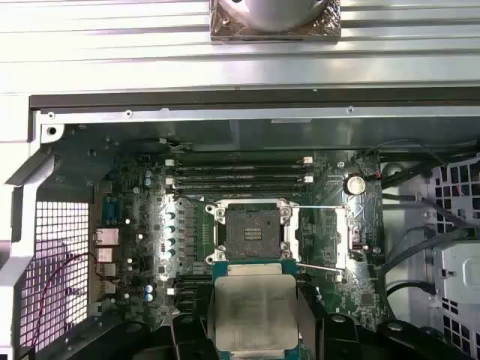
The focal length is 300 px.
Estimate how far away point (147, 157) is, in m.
0.33
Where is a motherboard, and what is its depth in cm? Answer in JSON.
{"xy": [178, 213], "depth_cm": 32.8}
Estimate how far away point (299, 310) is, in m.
0.15
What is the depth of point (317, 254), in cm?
32.3
